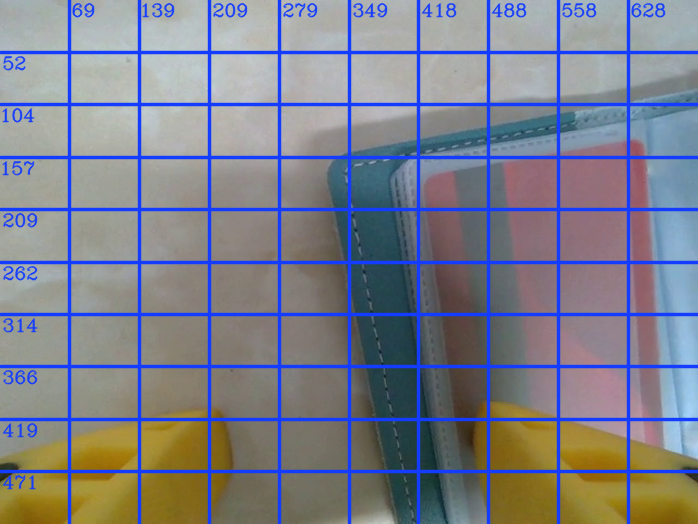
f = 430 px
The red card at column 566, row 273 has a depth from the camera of 9.3 centimetres.
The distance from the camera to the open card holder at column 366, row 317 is 9.0 centimetres.
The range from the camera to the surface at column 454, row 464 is 9.4 centimetres.
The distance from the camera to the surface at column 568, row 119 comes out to 9.9 centimetres.
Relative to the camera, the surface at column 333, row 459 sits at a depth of 9.6 centimetres.
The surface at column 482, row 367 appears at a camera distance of 9.2 centimetres.
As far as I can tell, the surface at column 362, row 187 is 8.7 centimetres from the camera.
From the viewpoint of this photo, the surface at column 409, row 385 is 9.2 centimetres away.
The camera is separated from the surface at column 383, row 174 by 8.7 centimetres.
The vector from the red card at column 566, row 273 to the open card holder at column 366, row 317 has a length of 4.5 centimetres.
